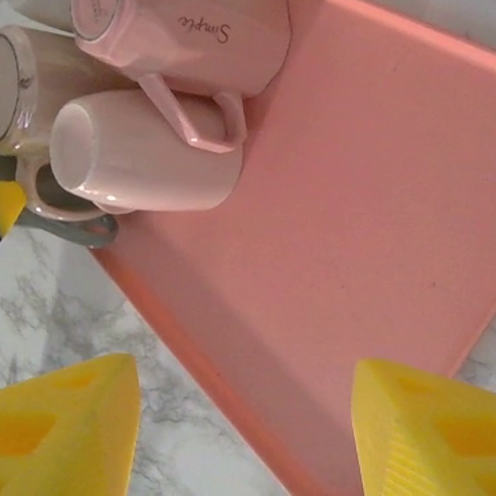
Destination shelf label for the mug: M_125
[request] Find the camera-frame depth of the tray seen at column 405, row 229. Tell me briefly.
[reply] Close to 0.28 m.
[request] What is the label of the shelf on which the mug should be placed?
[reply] M_125
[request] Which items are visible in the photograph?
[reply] Several mugs, a pink tray and yellow gripper fingers
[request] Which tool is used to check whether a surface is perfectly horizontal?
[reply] A spirit level
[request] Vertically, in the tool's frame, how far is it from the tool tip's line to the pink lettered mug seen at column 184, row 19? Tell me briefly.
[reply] Approximately 0.03 m up.
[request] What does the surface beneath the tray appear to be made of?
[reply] It appears to be made of white marble or a marble-patterned material with grey veins.
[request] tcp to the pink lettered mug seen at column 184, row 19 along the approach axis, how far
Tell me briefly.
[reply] 0.21 m in the pointing direction.
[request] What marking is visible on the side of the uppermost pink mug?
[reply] The word "Simple"
